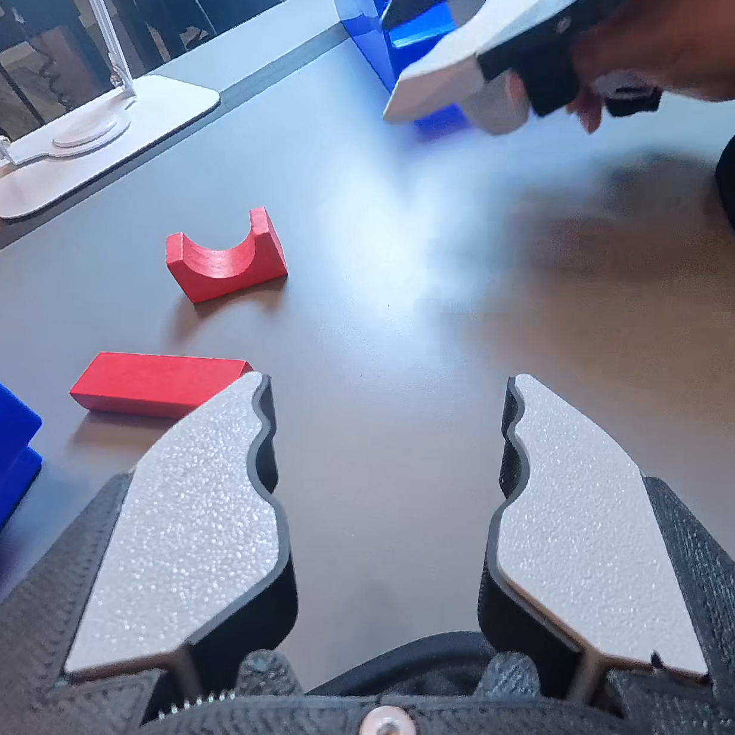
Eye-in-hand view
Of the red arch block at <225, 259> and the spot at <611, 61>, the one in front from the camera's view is the spot at <611, 61>.
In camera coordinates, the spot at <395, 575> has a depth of 17.0 centimeters.
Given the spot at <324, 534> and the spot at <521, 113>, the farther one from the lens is the spot at <521, 113>.
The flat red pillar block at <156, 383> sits 24.1 centimeters from the camera.
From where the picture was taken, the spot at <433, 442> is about 20.4 centimeters away.
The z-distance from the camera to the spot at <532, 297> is 24.4 centimeters.
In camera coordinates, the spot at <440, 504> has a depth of 18.4 centimeters.
